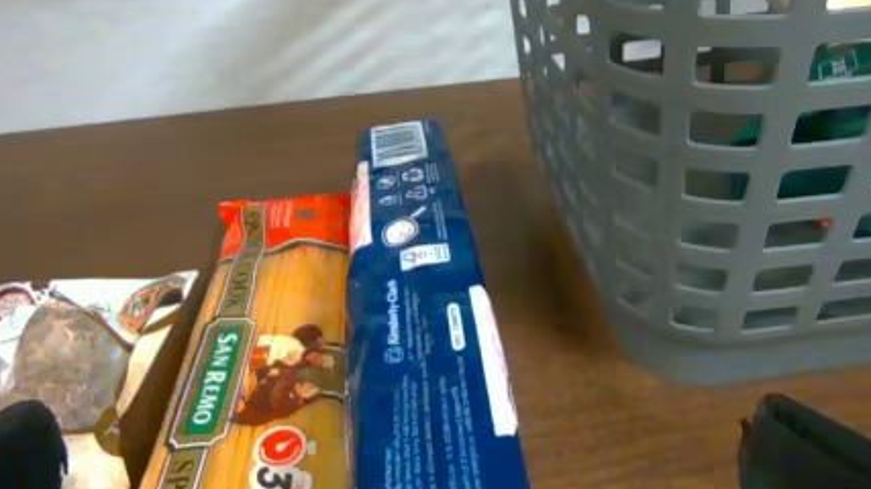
**Suppose the camera faces due south. Is the spaghetti packet near (247, 416) on the east or west side of the blue packet near (425, 345)?
(1) east
(2) west**
1

**Tracing a straight line with your finger from the spaghetti packet near (247, 416) toward the blue packet near (425, 345), do you move right or left?
(1) right
(2) left**
1

